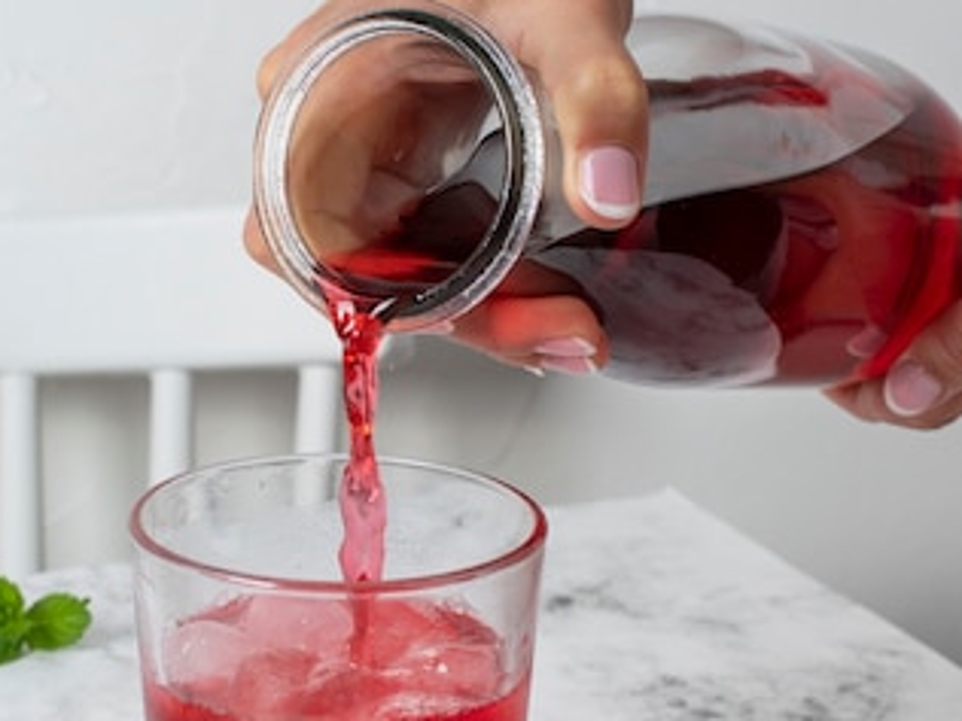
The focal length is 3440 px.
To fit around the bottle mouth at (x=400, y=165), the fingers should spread 6.6 cm.
